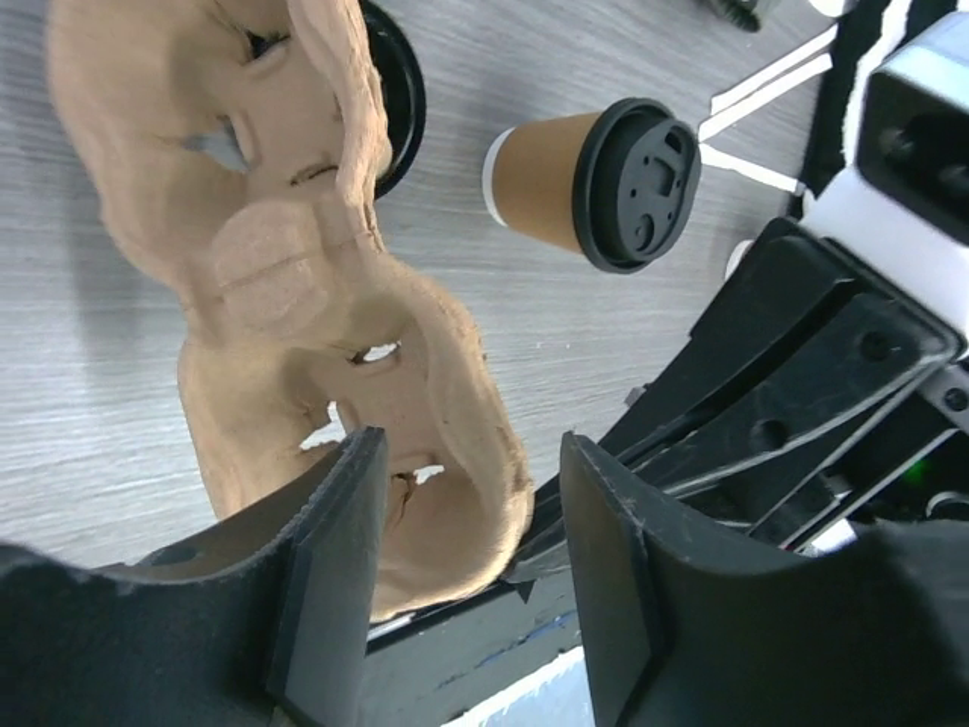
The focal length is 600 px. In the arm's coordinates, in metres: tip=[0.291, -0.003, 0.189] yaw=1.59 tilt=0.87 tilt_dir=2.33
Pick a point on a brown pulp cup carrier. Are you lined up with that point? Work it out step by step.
Brown pulp cup carrier: pixel (280, 271)
Going straight down, the gripper lands at: (396, 400)
Error right in the picture ≈ -0.022 m
Error up in the picture ≈ 0.037 m
Picture right, in the arm's axes = (cos(yaw), sin(yaw)) = (cos(1.59), sin(1.59)) = (-0.019, 1.000)
Picture up, in the arm's axes = (-sin(yaw), cos(yaw)) = (-1.000, -0.019)
Move = error right × picture right + error up × picture up = -0.022 × (-0.019, 1.000) + 0.037 × (-1.000, -0.019) = (-0.037, -0.023) m
New position = tip + move = (0.291, -0.003) + (-0.037, -0.023) = (0.254, -0.026) m
Distance to move = √((-0.037)² + (-0.023)²) = 0.044 m
Lined up (within 0.02 m)? 0.044 ≥ 0.02, so no
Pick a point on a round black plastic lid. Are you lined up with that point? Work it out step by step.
Round black plastic lid: pixel (405, 102)
Going straight down, the gripper lands at: (396, 400)
Error right in the picture ≈ 0.086 m
Error up in the picture ≈ 0.091 m
Picture right, in the arm's axes = (cos(yaw), sin(yaw)) = (cos(1.59), sin(1.59)) = (-0.019, 1.000)
Picture up, in the arm's axes = (-sin(yaw), cos(yaw)) = (-1.000, -0.019)
Move = error right × picture right + error up × picture up = 0.086 × (-0.019, 1.000) + 0.091 × (-1.000, -0.019) = (-0.093, 0.084) m
New position = tip + move = (0.291, -0.003) + (-0.093, 0.084) = (0.198, 0.081) m
Distance to move = √((-0.093)² + 0.084²) = 0.125 m
Lined up (within 0.02 m)? 0.125 ≥ 0.02, so no
